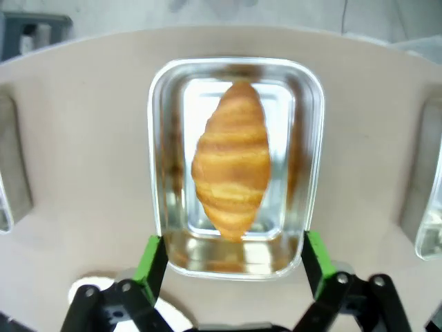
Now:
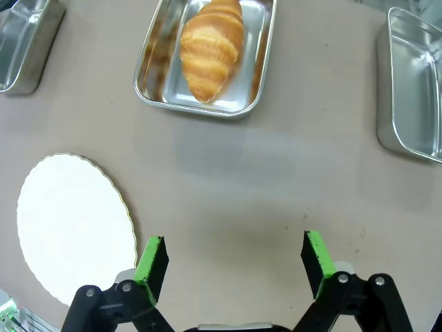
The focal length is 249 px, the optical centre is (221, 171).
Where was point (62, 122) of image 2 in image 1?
[82, 243]
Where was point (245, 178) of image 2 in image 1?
[281, 279]
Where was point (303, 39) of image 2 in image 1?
[342, 133]
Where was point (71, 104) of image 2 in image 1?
[83, 226]
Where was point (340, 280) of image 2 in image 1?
on the gripper
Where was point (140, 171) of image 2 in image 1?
[183, 283]
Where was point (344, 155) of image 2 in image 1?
[369, 246]
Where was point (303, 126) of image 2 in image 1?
[335, 232]
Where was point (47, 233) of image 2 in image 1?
hidden
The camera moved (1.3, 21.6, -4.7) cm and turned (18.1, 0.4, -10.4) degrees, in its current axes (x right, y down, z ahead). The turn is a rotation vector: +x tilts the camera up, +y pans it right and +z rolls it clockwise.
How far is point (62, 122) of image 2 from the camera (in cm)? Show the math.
Match in image 1: (82, 243)
Lens distortion: too large to triangulate
Depth ≈ 29.8 cm
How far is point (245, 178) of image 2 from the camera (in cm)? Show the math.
Match in image 1: (281, 279)
Lens distortion: too large to triangulate
Depth ≈ 27.1 cm
